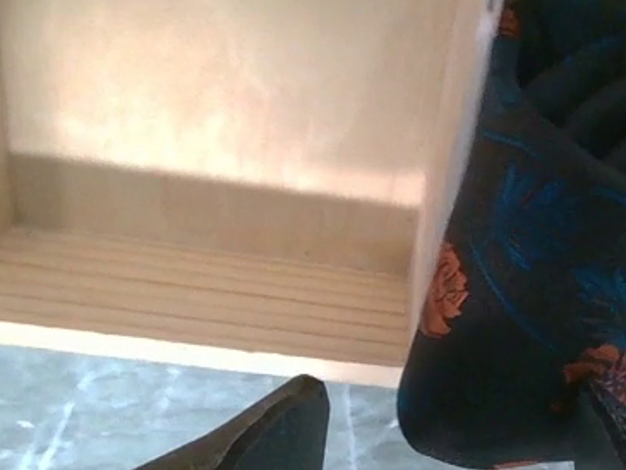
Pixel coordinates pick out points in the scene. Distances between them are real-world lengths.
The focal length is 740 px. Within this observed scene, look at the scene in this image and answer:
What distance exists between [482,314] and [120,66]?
0.111 metres

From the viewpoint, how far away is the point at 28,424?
0.251 metres

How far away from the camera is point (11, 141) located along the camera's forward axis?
0.681 feet

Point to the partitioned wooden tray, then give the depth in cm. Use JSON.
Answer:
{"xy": [180, 45], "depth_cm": 19.2}

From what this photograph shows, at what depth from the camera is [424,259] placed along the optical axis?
0.171 m

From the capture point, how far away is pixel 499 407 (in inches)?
5.57

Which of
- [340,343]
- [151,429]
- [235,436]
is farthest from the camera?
[151,429]

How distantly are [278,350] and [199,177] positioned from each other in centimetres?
5.6

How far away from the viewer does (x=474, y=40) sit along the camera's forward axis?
0.140m

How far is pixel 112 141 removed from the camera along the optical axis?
0.670 feet

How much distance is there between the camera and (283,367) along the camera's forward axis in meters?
0.173

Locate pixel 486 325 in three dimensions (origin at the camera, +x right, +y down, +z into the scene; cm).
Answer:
(3.3, 1.7, 13.9)

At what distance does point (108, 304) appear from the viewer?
0.184 m

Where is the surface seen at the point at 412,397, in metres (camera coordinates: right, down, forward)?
(0.020, 0.033, 0.151)

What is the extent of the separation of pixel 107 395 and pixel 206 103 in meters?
0.101

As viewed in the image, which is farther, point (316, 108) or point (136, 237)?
point (136, 237)

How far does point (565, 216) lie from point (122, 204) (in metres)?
0.126

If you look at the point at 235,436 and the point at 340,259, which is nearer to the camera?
the point at 235,436
